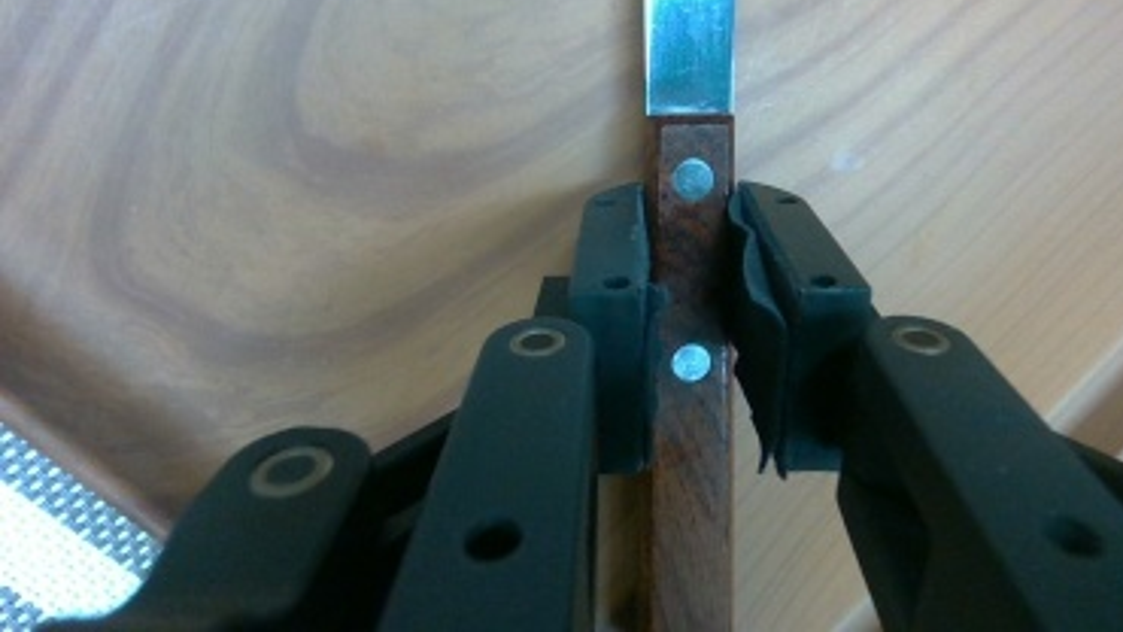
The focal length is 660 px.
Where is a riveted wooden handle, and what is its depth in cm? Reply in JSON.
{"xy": [693, 360], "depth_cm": 9.5}
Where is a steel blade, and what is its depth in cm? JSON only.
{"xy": [690, 7], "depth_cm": 9.4}
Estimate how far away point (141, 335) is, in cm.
9.2
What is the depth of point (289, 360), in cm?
9.8
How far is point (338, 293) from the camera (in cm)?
9.8
